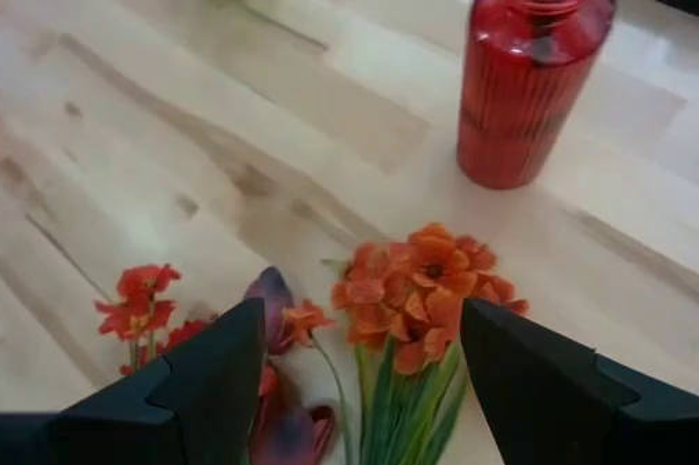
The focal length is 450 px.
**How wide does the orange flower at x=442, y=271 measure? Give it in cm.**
Approximately 2.4 cm.

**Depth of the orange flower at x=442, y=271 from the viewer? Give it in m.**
0.204 m or so.

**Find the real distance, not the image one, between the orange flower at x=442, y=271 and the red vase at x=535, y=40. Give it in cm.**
Around 9.9 cm.

